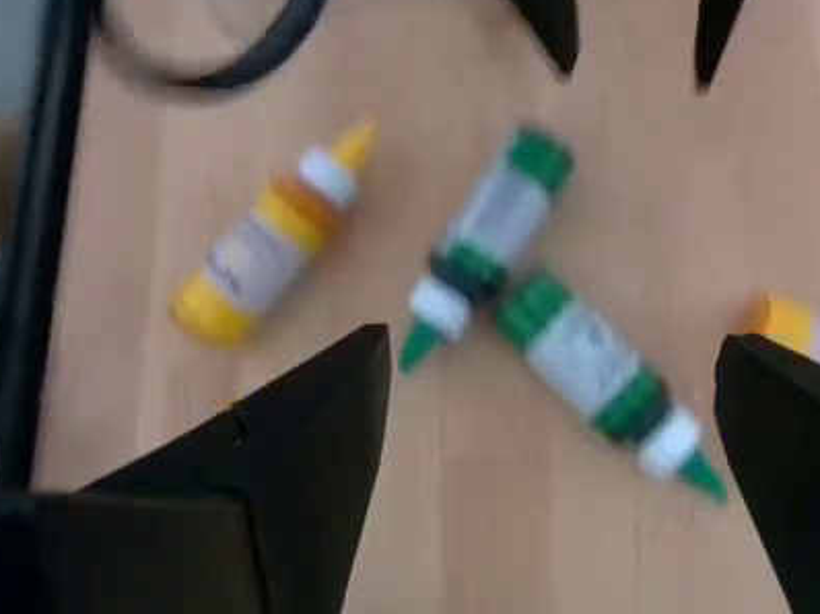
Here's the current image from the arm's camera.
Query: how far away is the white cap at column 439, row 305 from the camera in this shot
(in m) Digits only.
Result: 0.281
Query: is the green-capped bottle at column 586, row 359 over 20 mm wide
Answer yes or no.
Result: Yes
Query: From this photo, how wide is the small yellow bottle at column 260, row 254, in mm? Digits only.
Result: 32
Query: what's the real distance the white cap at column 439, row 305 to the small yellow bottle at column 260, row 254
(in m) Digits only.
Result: 0.080
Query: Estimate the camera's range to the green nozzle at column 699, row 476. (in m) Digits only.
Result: 0.263
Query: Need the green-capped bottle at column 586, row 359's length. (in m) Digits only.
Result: 0.118
